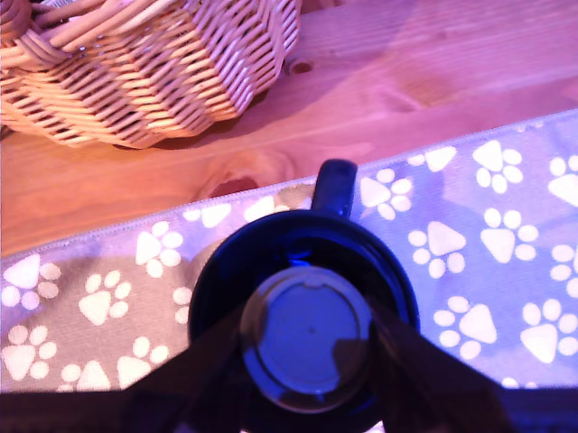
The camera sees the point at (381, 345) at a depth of 10.0 cm.
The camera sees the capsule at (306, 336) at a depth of 10.2 cm.
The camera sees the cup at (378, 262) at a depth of 15.2 cm.
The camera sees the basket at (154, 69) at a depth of 18.8 cm.
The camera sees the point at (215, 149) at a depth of 27.2 cm.
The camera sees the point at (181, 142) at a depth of 27.6 cm.
